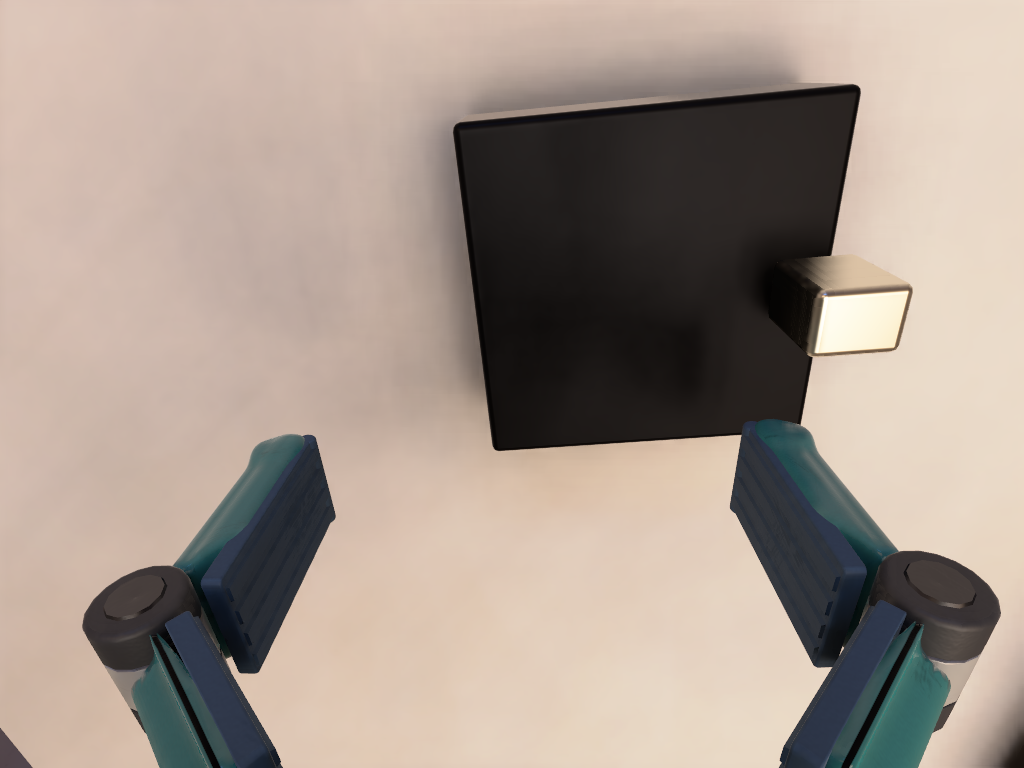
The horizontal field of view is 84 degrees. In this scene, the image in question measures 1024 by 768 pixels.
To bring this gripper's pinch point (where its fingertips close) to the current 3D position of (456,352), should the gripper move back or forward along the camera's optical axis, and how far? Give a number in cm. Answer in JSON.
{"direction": "forward", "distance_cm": 5.1}

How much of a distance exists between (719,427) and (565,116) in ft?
0.309

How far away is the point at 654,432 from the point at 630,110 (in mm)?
86

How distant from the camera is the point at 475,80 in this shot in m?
0.149

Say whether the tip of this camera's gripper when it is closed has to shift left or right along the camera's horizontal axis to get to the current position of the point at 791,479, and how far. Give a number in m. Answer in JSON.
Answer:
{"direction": "right", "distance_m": 0.049}

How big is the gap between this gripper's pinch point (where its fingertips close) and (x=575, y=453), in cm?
7.3

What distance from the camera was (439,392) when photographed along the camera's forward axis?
0.193 meters

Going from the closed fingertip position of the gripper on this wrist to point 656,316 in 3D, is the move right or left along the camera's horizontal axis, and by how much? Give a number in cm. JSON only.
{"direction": "right", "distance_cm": 3.4}

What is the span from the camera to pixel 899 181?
160 mm

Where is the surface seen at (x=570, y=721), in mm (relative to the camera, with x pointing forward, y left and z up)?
(282, -29, -168)

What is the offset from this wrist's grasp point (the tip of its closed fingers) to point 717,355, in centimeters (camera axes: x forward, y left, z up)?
(1.8, -5.2, 2.8)

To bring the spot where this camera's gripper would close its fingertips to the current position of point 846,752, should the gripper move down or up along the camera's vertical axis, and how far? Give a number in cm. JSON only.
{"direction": "down", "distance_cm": 2.2}

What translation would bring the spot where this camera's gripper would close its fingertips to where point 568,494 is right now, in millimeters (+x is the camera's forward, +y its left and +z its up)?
(79, -18, -22)

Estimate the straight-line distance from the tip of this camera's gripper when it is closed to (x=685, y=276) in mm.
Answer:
62

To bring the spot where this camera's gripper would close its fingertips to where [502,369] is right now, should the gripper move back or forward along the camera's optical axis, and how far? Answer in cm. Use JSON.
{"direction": "forward", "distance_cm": 2.0}

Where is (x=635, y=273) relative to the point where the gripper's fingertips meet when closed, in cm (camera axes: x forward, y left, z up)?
(0.7, -2.7, 4.8)

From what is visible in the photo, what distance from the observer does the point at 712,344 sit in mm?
151

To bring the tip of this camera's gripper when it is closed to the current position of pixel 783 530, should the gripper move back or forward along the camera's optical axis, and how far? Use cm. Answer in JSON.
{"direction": "back", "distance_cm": 2.8}

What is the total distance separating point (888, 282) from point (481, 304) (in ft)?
0.299

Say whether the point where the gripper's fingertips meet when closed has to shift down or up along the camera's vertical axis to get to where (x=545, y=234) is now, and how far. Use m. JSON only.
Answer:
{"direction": "up", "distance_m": 0.056}
